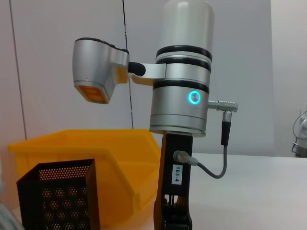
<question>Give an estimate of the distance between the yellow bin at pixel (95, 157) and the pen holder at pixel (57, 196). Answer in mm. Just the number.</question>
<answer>97</answer>
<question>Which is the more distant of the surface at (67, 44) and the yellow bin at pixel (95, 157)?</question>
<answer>surface at (67, 44)</answer>
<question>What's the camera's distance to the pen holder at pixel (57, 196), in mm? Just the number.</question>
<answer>307</answer>
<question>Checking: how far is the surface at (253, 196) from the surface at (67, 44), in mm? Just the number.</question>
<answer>481</answer>
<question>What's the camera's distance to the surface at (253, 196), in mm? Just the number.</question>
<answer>493</answer>
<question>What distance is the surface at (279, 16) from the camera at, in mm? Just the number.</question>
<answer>2161</answer>
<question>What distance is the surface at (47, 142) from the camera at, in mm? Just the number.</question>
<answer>519</answer>
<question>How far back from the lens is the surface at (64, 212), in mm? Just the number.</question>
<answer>309</answer>
